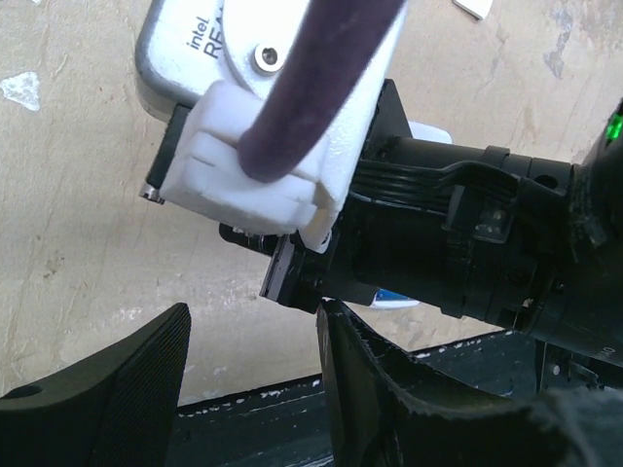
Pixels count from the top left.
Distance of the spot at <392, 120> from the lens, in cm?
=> That's 14.7 cm.
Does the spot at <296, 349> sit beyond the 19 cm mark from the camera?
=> Yes
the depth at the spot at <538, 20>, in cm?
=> 37.1 cm from the camera.
